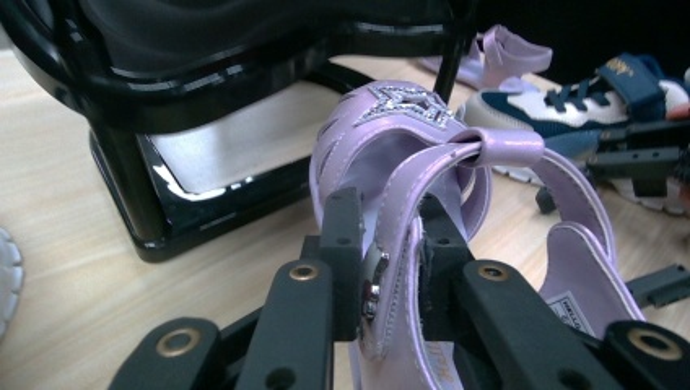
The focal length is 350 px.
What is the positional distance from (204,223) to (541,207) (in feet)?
0.775

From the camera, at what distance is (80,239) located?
0.677 ft

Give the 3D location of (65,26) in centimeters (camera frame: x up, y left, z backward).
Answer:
(6.0, 10.0, -12.5)

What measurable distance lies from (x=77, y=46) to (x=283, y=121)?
0.200 metres

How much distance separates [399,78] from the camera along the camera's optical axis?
42.8cm

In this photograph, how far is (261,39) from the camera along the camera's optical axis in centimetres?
16.8

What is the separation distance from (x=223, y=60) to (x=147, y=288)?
4.98 inches

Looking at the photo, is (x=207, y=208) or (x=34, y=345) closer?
(x=34, y=345)

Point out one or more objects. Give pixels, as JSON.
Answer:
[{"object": "sandal", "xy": [399, 134]}]

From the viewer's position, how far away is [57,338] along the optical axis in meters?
0.165

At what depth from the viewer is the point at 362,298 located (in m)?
0.082

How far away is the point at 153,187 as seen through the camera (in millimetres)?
181

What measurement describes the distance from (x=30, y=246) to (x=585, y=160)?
379 mm

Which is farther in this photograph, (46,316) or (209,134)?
(209,134)

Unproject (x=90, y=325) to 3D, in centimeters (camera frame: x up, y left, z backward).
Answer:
(-6.4, 12.5, -17.1)

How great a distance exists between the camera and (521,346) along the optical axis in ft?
0.169

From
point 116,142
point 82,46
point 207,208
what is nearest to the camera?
point 82,46

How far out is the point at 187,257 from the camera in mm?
206
